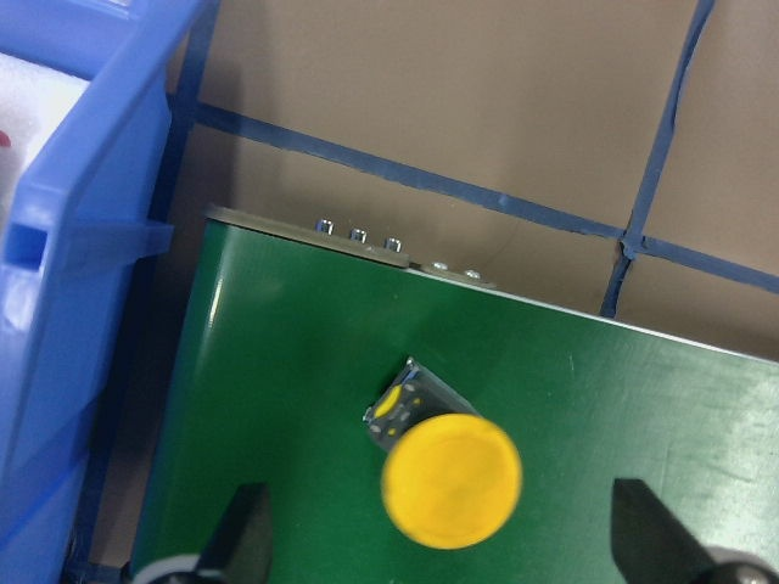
[request] Moving the white foam near (39, 94) away from the photo's centre by pushing: which side is the pusher on, left or right?
[A] left
[B] right
[reply] [B]
[request] Which way should the white foam near (39, 94) be pushed to move it toward the middle of the photo, left or right?
[A] right
[B] left
[reply] [A]
[request] Measured horizontally, which side edge of the photo is a longer distance from the blue bin near (77, 170): right or left?
[A] left
[B] right
[reply] [B]
